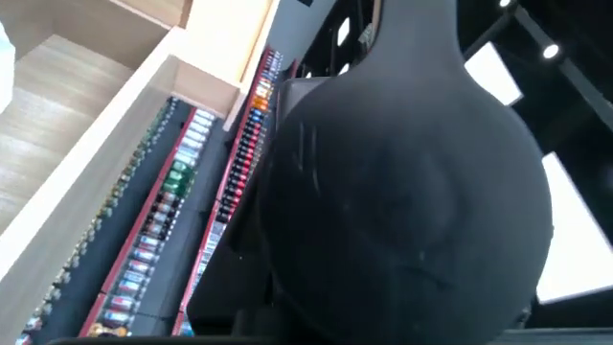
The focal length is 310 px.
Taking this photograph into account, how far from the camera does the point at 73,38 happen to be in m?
0.741

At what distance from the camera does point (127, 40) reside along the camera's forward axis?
2.405 ft

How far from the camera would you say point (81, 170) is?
402 millimetres

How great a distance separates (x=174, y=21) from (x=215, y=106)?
230 millimetres

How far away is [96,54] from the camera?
758 millimetres

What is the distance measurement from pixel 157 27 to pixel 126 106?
0.310 meters

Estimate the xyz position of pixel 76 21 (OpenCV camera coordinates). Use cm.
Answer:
(-52.2, -34.4, 71.2)

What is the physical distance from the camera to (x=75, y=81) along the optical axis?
0.682 m

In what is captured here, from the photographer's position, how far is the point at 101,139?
1.442 feet

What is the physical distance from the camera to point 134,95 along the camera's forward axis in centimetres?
51.8

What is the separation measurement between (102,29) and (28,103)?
242 millimetres

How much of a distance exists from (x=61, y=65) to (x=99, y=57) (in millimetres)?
91

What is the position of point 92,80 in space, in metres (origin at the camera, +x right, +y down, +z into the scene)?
(-0.483, -0.208, 0.708)

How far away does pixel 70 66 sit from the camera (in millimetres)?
697

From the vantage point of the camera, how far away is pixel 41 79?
644 mm

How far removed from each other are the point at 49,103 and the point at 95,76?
0.129m

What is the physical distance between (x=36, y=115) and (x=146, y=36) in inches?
11.10

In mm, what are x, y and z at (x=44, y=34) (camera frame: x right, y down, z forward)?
(-572, -300, 684)
